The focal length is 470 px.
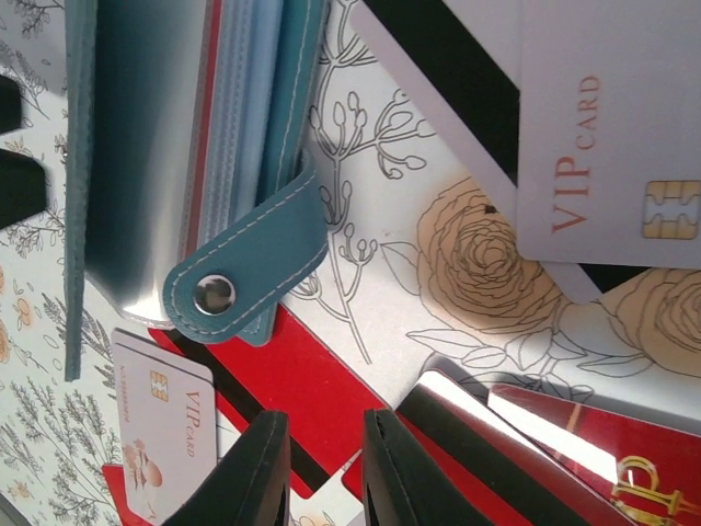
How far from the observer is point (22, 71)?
0.172 metres

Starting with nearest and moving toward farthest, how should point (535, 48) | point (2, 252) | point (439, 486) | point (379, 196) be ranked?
point (439, 486)
point (535, 48)
point (379, 196)
point (2, 252)

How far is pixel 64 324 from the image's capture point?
201 mm

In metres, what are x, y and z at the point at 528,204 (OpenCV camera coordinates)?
(0.038, -0.013, 0.104)

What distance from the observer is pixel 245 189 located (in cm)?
11.1

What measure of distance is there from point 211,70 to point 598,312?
0.099 m

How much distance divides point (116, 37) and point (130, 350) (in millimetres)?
123

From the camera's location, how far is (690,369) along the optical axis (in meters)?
0.099

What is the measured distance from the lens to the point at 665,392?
0.102 meters

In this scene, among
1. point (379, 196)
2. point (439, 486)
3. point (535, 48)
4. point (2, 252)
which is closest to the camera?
point (439, 486)

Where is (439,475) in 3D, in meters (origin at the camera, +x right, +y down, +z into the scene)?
(0.012, 0.029, 0.065)

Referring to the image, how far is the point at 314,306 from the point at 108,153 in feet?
0.219

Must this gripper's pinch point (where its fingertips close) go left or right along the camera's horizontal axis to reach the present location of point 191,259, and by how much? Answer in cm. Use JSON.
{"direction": "left", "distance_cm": 2.8}

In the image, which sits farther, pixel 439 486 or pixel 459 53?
pixel 459 53

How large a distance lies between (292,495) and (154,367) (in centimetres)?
7.1

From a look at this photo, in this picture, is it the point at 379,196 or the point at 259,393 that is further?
the point at 259,393

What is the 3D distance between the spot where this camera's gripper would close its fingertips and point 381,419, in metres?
0.015

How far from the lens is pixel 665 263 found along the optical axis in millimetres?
96

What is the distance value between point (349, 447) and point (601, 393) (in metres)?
0.072

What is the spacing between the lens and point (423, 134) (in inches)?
4.40

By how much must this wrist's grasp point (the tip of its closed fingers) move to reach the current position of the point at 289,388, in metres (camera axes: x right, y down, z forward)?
(-0.016, 0.005, 0.054)

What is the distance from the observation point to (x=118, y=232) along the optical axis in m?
0.110

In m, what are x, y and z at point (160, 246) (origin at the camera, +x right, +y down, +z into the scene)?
(-0.045, -0.004, 0.109)

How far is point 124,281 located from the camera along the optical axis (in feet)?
0.371

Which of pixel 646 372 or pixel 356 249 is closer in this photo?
pixel 646 372

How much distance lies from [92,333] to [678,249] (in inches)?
7.92

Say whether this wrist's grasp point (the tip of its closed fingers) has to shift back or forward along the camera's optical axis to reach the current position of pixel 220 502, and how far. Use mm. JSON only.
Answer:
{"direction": "back", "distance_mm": 37}
